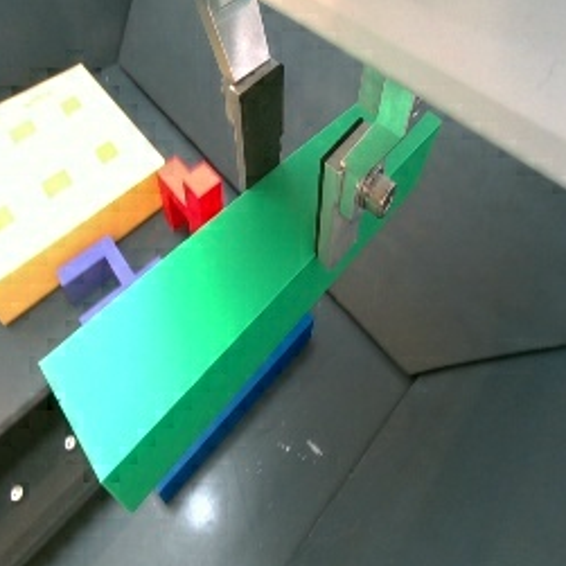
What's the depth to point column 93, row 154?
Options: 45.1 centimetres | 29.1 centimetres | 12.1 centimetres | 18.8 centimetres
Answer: 45.1 centimetres
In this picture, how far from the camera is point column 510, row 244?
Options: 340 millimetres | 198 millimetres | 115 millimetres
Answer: 340 millimetres
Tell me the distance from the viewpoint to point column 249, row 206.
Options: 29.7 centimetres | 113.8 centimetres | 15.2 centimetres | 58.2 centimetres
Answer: 15.2 centimetres
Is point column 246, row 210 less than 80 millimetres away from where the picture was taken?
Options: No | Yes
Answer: No
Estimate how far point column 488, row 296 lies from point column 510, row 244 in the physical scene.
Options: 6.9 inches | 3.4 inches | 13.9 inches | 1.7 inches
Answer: 1.7 inches
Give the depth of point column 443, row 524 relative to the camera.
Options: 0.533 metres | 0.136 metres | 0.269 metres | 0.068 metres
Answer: 0.269 metres
